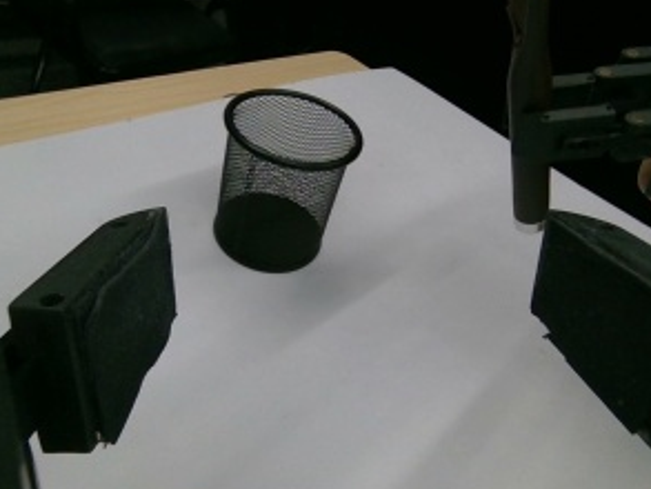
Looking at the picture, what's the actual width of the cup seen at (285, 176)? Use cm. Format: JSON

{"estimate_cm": 7.5}

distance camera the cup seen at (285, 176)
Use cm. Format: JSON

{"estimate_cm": 28.7}

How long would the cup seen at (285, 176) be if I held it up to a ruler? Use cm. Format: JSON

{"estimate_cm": 12.7}

